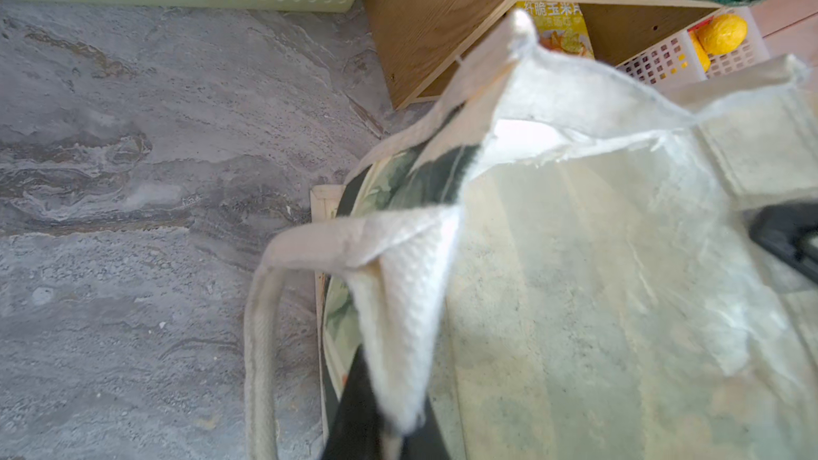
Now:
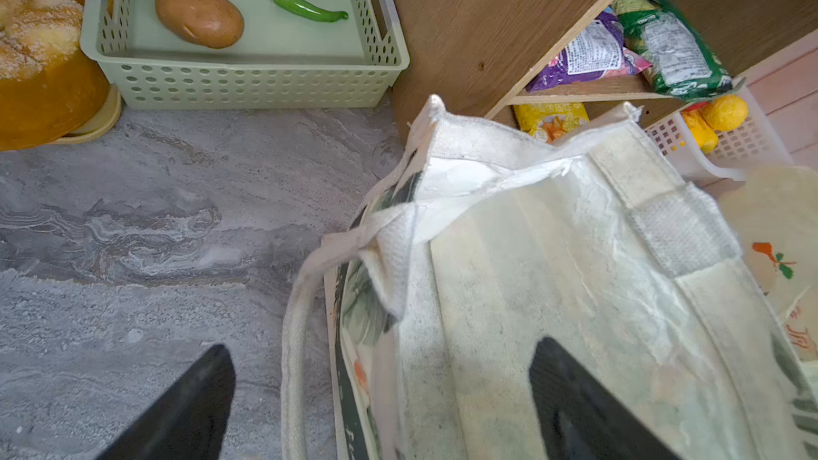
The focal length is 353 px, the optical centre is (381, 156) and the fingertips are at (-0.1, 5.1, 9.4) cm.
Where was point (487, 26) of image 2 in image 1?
out of view
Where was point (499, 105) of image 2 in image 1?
[509, 1]
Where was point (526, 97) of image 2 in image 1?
out of view
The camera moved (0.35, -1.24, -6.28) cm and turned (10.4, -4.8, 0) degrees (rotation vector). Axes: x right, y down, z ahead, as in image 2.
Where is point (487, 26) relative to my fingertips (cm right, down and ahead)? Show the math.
Match in image 1: out of view, so can't triangulate
Depth ≈ 29.1 cm
Right of the camera ≈ 8.7 cm
Down from the camera ≈ -10.1 cm
From the fingertips = (right, down, depth) - fingertips = (8.7, -10.1, 29.1) - (-0.1, 5.1, 9.4) = (8.8, -15.2, 19.7) cm
Would closing now pinch that exact spot? no
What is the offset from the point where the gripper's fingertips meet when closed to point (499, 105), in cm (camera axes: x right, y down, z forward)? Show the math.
Match in image 1: (509, 1)
Lens distortion: small
With the camera's turn undone = (509, 1) rotated by (-10.4, 4.8, 0) degrees = (535, 69)
Parallax in x = 535 - 499 = 36 px
Pixels from centre = 535 - 381 = 154 px
Depth = (focal length · move right - pixels from centre · move ahead) / parallax = (353 · 0.35 - 154 · (-6.28)) / 36 = (123.55 - (-967.12)) / 36 = 1090.67 / 36 = 30.3 cm
Right of the camera ≈ 10.1 cm
Down from the camera ≈ -4.1 cm
From the fingertips = (right, down, depth) - fingertips = (10.1, -4.1, 30.3) - (-0.1, 5.1, 9.4) = (10.2, -9.2, 20.9) cm
Would closing now pinch that exact spot? no
